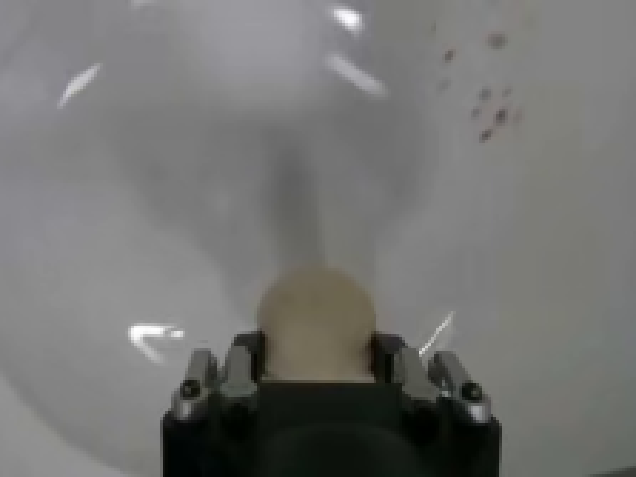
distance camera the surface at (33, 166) approximately 0.250 m
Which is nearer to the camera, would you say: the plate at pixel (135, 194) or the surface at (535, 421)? the plate at pixel (135, 194)
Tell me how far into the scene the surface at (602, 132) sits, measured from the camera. approximately 0.334 m
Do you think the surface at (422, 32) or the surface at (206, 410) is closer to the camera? the surface at (206, 410)
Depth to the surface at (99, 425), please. approximately 0.265 m
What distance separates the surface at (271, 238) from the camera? approximately 0.286 m
